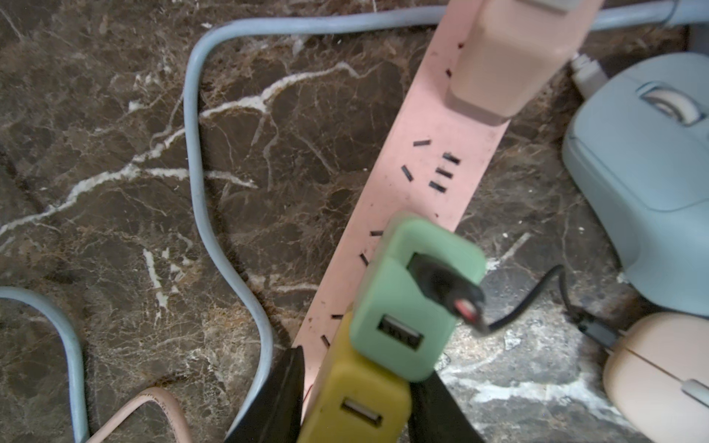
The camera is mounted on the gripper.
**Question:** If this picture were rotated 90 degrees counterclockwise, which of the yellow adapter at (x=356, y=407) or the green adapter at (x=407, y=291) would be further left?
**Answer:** the green adapter

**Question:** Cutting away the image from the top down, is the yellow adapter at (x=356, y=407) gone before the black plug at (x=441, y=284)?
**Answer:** no

